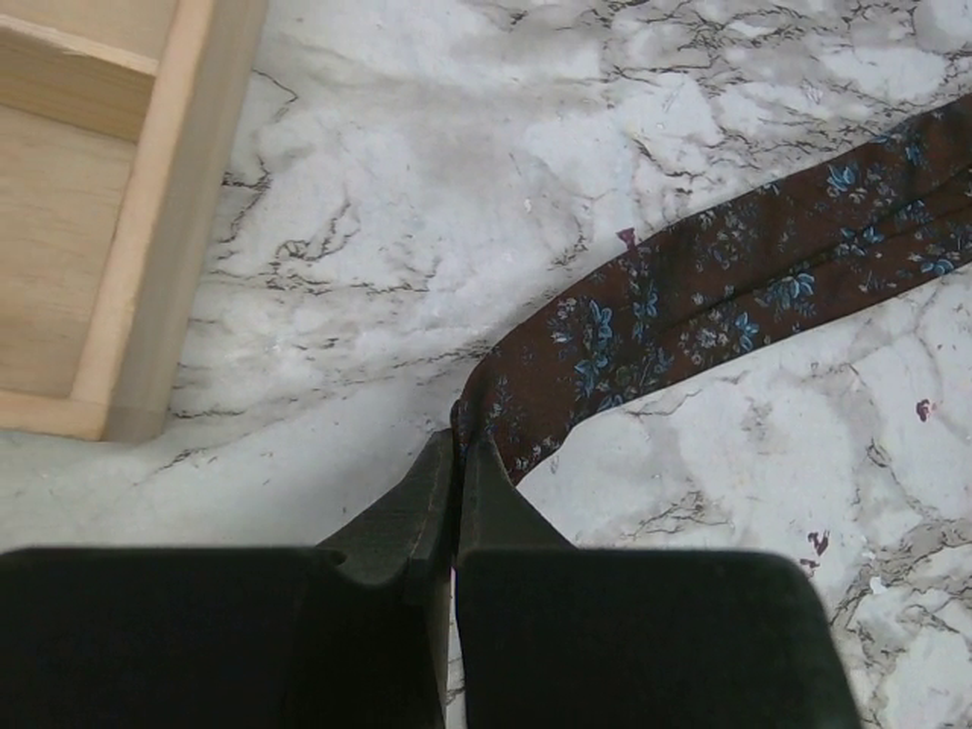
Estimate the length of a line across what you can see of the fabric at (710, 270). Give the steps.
Real size: about 5.4 cm
Edges: (686, 219), (751, 352)
Size in pixels = sqrt((751 - 686)^2 + (352 - 219)^2) = 148 px
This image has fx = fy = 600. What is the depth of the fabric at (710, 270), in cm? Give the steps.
Distance = focal length * real size / size in pixels = 600 * 5.4 / 148 = 21.9 cm
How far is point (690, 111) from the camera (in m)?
0.23
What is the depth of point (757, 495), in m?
0.22
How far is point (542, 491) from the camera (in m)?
0.19
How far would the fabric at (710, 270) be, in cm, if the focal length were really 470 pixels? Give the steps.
Distance = focal length * real size / size in pixels = 470 * 5.4 / 148 = 17.1 cm
